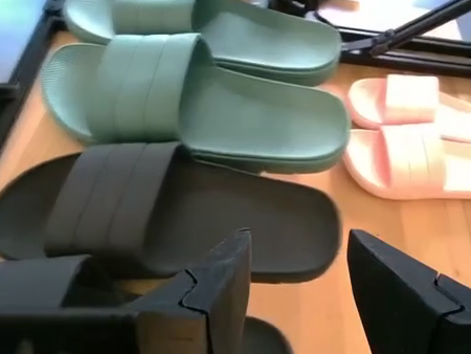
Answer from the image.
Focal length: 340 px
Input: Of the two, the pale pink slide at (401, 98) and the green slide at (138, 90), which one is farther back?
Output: pale pink slide
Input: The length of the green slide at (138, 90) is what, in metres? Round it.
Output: 0.27
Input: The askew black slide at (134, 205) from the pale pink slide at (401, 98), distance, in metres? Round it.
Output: 0.42
